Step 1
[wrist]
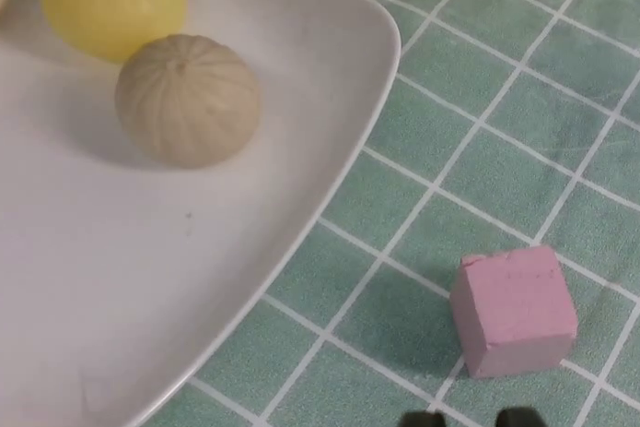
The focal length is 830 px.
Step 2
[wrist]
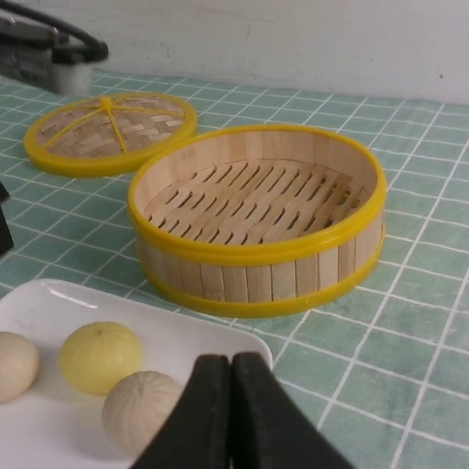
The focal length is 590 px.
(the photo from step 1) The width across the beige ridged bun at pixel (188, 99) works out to 0.047 m.
